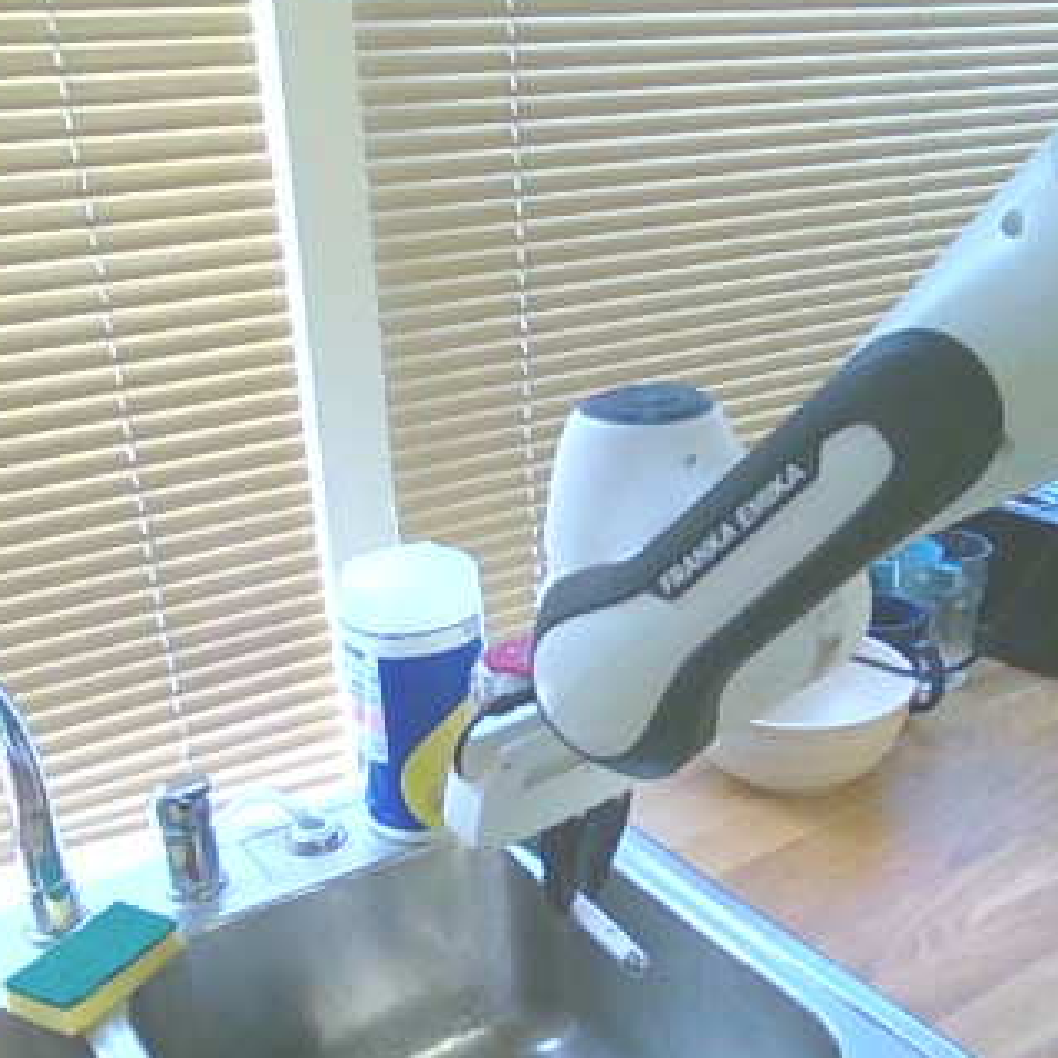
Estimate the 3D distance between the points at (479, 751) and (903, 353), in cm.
34.1
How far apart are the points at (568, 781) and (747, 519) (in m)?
0.29
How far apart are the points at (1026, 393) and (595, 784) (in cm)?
39.0
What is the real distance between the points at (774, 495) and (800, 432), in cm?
2.6
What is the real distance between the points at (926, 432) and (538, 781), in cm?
34.8
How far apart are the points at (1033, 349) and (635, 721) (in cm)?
21.6
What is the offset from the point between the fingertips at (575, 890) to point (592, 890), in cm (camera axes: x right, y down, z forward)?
1.0, -0.2, -1.0
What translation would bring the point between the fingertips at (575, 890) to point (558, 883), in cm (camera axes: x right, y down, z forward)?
-1.1, -0.6, -0.8
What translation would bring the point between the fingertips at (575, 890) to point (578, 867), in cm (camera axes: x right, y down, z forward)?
0.0, -2.1, -3.3
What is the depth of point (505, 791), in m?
0.72
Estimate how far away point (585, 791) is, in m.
0.77
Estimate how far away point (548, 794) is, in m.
0.75
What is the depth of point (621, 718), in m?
0.56
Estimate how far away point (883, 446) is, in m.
0.46
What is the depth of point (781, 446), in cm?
48.4
